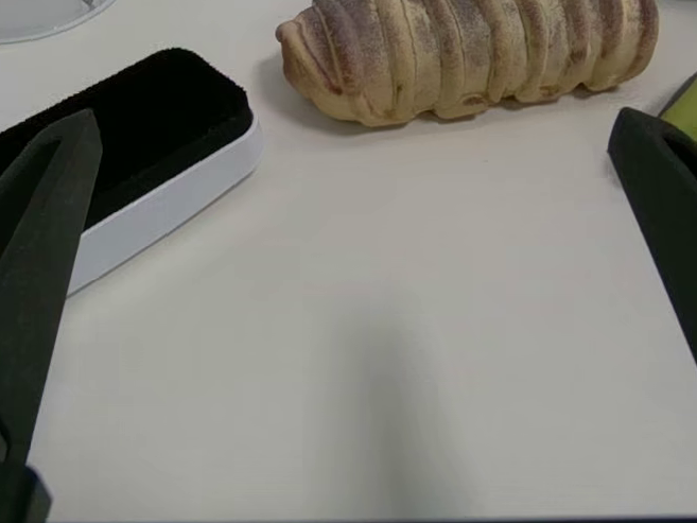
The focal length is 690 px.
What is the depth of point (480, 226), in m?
0.230
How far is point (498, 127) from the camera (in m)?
0.265
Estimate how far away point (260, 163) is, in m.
0.260
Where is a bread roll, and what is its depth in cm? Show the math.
Position in the image: (473, 37)
Edges: (283, 69), (657, 8)
Apparent size = sqrt((657 - 283)^2 + (69 - 8)^2) = 379 px
Physical size ≈ 14.3 cm
Distance = focal length * physical size / apparent size = 690 * 14.3 / 379 = 26.0 cm
